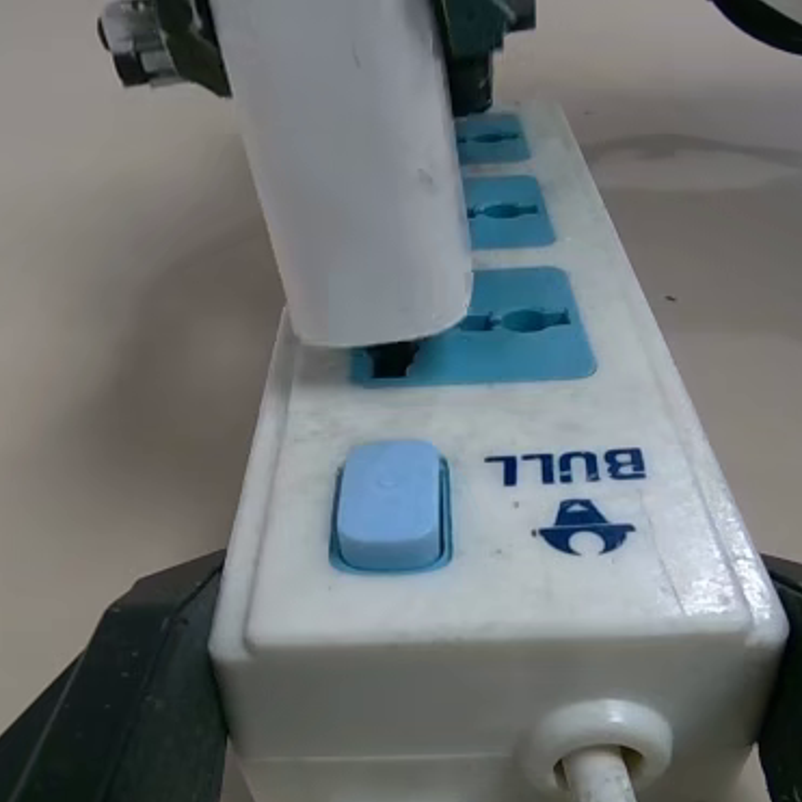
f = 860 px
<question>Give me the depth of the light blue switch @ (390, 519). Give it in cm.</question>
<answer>Estimated at 8.9 cm.</answer>
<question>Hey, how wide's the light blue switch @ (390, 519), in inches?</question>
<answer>Somewhere near 0.4 in.</answer>
